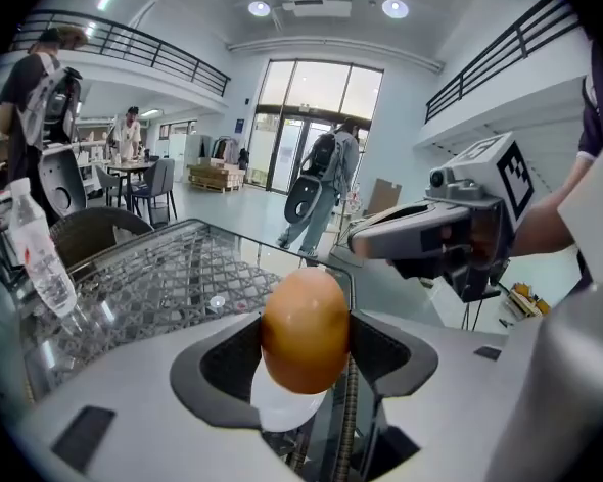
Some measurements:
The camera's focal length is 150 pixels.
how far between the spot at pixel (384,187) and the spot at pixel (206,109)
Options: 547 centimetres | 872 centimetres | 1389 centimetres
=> 547 centimetres
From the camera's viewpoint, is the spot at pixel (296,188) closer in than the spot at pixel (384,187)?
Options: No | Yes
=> Yes
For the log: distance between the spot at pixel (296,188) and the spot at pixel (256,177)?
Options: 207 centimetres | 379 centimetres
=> 379 centimetres
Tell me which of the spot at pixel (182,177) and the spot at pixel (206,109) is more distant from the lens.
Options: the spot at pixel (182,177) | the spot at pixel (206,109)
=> the spot at pixel (182,177)
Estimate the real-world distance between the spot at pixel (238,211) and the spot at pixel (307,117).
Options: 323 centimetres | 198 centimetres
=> 323 centimetres
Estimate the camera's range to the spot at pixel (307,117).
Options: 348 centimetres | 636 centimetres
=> 348 centimetres
